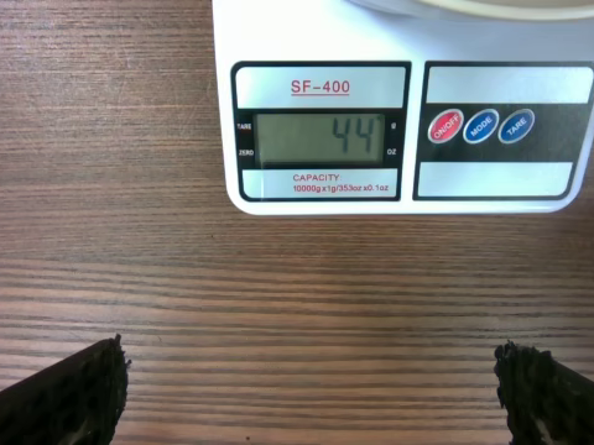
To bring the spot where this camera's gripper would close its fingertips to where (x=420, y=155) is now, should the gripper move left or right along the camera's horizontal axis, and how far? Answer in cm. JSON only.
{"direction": "right", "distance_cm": 4.5}

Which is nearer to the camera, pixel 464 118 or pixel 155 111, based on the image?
pixel 464 118

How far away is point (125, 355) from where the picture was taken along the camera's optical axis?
21.5 cm

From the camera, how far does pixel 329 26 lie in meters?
0.15

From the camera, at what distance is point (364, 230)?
0.19m

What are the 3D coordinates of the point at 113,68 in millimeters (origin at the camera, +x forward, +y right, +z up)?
(176, -78, 66)

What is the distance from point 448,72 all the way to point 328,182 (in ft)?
0.21

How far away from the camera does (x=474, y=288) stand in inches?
7.71

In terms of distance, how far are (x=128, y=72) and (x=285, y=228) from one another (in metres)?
0.10

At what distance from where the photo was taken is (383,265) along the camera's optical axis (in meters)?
0.20

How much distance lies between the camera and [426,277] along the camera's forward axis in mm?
195

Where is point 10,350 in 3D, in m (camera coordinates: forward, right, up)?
(0.217, -0.149, -0.067)

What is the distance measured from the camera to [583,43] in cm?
14.4

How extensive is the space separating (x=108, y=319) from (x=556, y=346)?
0.766ft

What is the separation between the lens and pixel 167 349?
0.698ft

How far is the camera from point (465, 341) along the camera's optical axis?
0.20m

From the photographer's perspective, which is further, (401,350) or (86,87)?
(401,350)

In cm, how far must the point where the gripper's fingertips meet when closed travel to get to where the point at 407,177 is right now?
9.7

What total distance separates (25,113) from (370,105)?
0.493 feet

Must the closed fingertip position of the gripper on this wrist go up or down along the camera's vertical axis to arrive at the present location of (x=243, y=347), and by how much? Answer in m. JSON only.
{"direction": "down", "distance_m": 0.031}

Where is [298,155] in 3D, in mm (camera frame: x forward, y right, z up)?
(164, 1, 27)

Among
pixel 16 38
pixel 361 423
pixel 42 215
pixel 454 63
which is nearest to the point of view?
pixel 454 63

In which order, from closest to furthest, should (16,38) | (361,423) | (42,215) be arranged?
1. (16,38)
2. (42,215)
3. (361,423)

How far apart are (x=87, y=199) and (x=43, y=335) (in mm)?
79

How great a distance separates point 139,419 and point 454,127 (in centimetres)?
22.1

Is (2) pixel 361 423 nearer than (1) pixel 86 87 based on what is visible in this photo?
No

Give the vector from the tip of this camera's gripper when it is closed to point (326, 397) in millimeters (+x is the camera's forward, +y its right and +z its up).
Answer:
(122, 11, -61)
